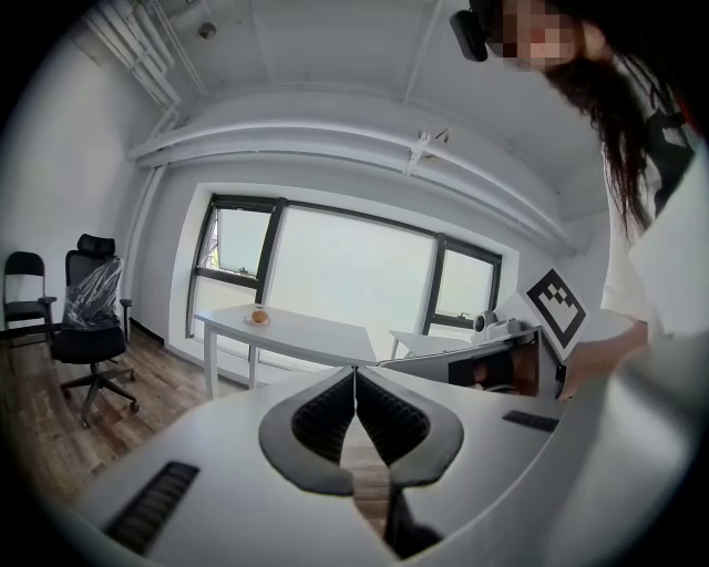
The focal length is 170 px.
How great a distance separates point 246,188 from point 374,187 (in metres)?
1.23

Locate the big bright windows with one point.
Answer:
[343, 277]

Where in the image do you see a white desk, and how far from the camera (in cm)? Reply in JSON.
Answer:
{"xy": [322, 331], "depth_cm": 90.6}

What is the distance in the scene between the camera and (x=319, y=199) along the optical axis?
1.44 metres

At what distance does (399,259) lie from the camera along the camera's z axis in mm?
1657

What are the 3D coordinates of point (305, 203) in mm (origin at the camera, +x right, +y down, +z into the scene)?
(-500, -813, 1542)

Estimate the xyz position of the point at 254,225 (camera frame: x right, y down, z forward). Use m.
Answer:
(-1.114, -0.651, 1.629)

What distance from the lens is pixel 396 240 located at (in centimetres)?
165.5

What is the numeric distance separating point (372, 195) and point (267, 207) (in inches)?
42.06

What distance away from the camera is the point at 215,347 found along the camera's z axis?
2.252ft

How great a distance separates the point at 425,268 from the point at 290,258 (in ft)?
4.55

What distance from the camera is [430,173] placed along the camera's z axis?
1063 mm

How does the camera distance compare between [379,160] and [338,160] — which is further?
[338,160]

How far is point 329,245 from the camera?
1.61m

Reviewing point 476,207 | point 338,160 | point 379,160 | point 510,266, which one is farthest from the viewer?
point 510,266

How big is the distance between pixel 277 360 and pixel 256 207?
5.335 ft

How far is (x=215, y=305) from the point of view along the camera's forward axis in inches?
59.73

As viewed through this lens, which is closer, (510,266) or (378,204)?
(378,204)

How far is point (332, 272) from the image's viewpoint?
1611 millimetres
